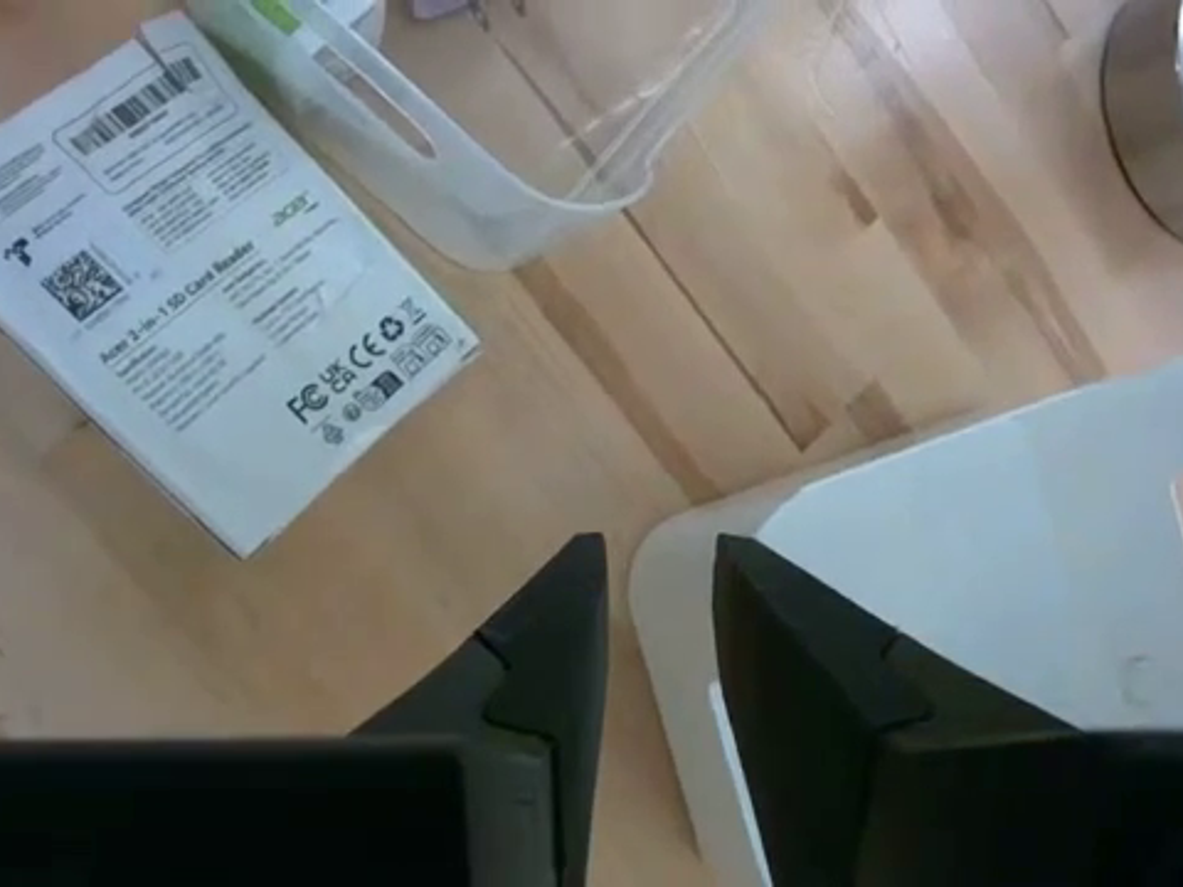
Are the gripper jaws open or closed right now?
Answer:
Open, with nothing between the tips.
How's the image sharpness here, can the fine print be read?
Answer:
Soft and a bit blurry; fine print isn't legible.
Any idea how wide the item at column 188, row 274 is?
Answer:
It's about 114 mm across.
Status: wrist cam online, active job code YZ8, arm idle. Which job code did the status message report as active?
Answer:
The active job code is YZ8.
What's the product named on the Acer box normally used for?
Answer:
It's used to read and transfer files from SD memory cards to a computer or other device.
Given the item at column 188, row 274 and the white bin at column 999, row 619, return the one farther from the camera.
Answer:
Farther: the white bin
